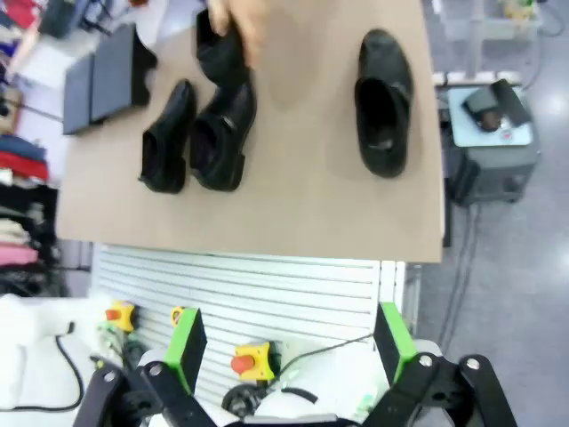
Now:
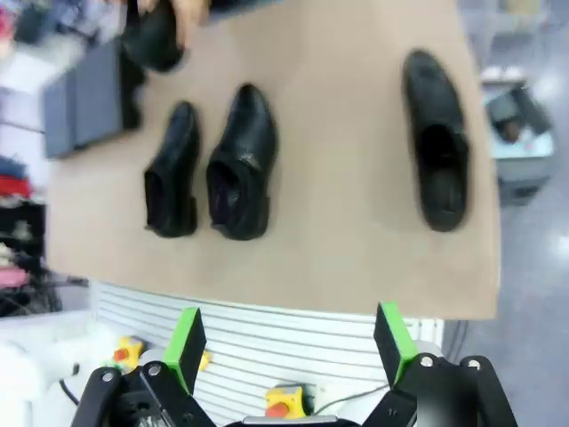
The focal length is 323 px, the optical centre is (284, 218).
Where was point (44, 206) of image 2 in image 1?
[58, 190]
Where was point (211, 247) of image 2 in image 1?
[194, 202]
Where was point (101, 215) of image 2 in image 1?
[107, 181]
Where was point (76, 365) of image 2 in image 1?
[72, 323]
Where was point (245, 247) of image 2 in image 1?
[224, 200]
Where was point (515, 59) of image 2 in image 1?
[511, 65]
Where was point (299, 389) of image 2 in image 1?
[266, 343]
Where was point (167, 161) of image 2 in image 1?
[163, 124]
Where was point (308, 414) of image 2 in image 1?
[277, 375]
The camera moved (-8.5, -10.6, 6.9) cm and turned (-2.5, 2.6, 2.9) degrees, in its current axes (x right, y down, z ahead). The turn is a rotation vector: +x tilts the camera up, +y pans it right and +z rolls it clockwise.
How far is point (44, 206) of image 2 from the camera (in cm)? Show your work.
Match in image 1: (58, 190)
Lens distortion: too large to triangulate
Estimated depth ≈ 162.4 cm
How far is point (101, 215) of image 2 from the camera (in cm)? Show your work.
Match in image 1: (107, 181)
Lens distortion: too large to triangulate
Estimated depth ≈ 73.2 cm
